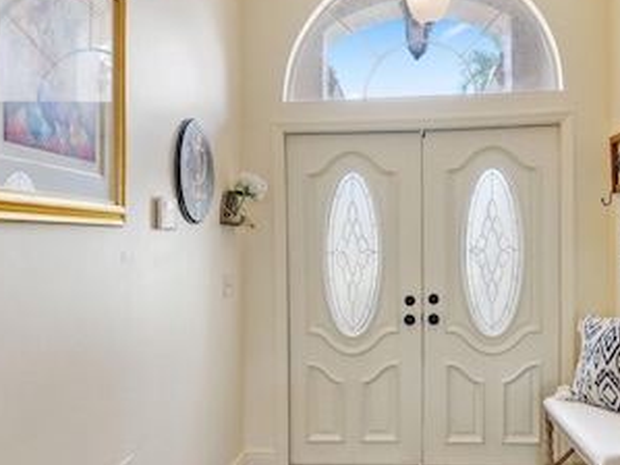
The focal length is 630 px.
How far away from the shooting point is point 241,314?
3.53 m

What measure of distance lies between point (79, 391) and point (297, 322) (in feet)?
6.09

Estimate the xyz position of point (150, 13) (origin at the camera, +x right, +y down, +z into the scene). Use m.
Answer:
(-0.57, -0.80, 2.37)

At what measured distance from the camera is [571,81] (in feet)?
10.8

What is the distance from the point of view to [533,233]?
336 centimetres

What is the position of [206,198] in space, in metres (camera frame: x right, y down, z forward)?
(-0.46, -0.15, 2.89)

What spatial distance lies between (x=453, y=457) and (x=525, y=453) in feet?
1.32

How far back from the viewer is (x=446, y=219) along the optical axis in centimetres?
346

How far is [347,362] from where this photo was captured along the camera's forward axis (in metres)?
3.56

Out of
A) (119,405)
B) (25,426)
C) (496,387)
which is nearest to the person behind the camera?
(25,426)

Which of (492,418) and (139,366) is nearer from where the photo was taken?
(139,366)

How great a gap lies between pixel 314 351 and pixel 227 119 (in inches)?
54.0

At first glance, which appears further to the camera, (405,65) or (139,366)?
(405,65)

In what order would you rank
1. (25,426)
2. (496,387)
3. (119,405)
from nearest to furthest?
(25,426) → (119,405) → (496,387)

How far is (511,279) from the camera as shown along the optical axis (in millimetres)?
3405

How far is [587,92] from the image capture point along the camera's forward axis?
3.27 metres

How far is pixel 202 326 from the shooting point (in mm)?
2877

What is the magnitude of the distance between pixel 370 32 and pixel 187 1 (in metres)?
1.20

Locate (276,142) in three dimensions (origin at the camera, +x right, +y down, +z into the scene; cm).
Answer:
(-17, -50, 357)

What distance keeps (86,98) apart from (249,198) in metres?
1.46

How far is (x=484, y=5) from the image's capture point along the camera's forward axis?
3475mm

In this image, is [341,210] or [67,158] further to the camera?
[341,210]

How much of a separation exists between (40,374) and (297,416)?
84.7 inches
